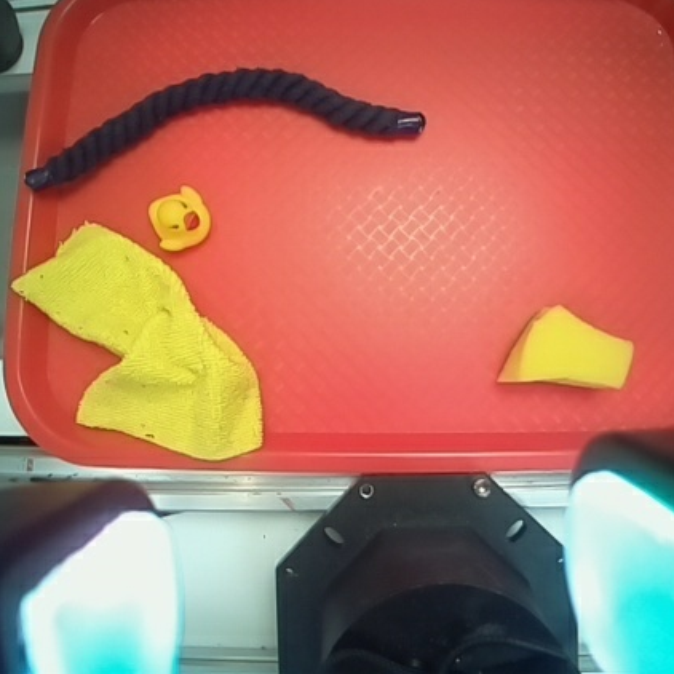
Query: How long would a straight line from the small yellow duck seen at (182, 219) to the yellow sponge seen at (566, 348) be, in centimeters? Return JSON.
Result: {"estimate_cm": 22.6}
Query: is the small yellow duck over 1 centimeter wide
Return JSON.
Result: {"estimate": true}
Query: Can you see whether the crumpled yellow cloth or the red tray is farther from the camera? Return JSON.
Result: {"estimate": "red tray"}
